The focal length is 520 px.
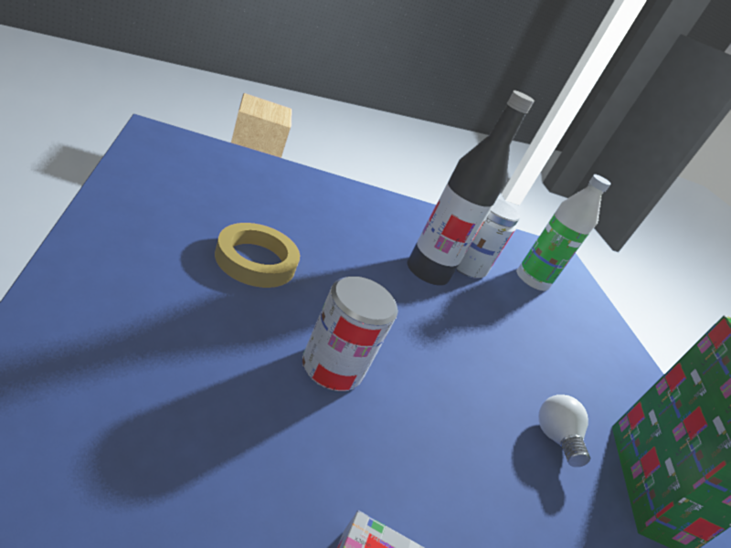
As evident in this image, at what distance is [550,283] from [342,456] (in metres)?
0.583

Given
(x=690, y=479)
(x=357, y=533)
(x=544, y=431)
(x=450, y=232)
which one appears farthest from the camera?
(x=450, y=232)

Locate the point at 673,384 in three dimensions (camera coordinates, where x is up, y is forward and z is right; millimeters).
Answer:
(-131, 622, 367)

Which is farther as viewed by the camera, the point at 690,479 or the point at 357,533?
the point at 690,479

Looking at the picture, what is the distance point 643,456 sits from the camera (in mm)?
617

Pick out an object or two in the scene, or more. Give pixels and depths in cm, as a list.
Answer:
- jar (490, 240): 84.0 cm
- can (348, 332): 52.2 cm
- bottle (563, 236): 88.7 cm

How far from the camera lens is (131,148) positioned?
0.816 m

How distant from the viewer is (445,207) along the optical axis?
0.766 meters

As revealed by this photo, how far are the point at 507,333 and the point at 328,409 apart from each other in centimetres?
35.5

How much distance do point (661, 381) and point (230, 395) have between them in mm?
516

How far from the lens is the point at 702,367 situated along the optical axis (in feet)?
1.931

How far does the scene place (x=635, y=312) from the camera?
2584 millimetres

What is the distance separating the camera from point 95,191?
69.7 cm

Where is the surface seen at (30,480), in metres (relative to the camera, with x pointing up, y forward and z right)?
(-0.155, 0.392, -0.251)

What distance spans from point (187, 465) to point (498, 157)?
0.539m

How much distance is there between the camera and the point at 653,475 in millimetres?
587

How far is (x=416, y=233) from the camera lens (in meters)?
0.944

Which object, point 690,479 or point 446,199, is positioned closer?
point 690,479
